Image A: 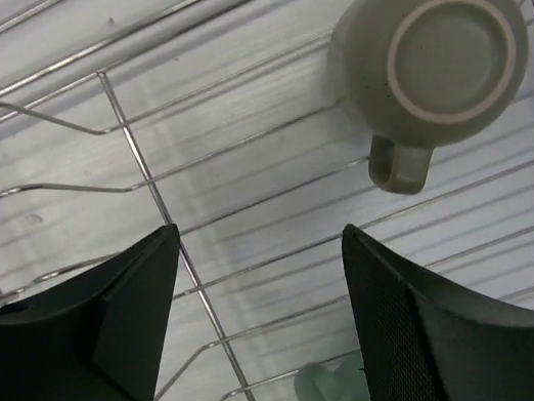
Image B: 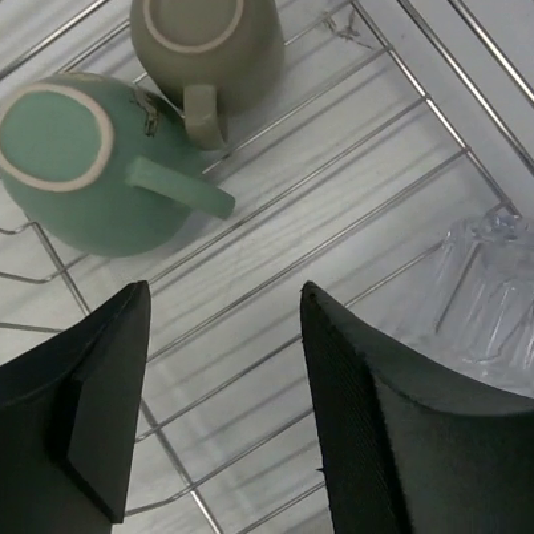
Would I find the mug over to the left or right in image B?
left
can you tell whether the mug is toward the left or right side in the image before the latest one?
right
